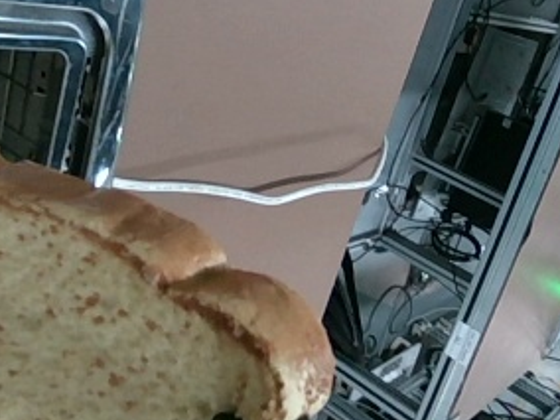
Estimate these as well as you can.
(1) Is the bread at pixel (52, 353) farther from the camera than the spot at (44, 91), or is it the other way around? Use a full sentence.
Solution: Between the bread at pixel (52, 353) and the spot at (44, 91), the greater distance from the camera belongs to the spot at (44, 91).
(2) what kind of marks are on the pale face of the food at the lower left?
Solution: small brown toasted specks
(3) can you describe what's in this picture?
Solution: a piece of bread is close to the camera in the lower left, with a shiny metal object above it, a white cable across a pinkish surface, and a metal frame full of wires and equipment on the right.
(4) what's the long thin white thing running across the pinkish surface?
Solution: it's a white cable.
